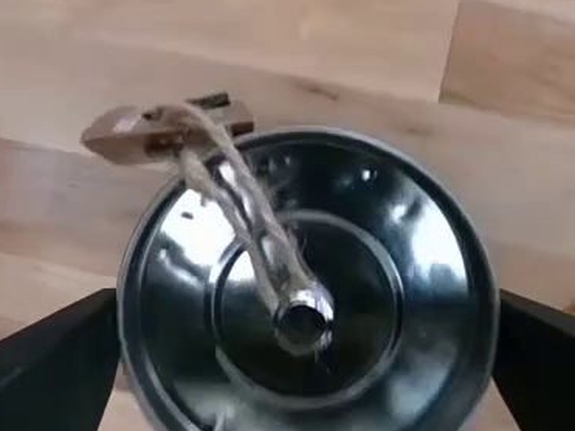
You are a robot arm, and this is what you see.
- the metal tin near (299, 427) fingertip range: 2.5 cm.
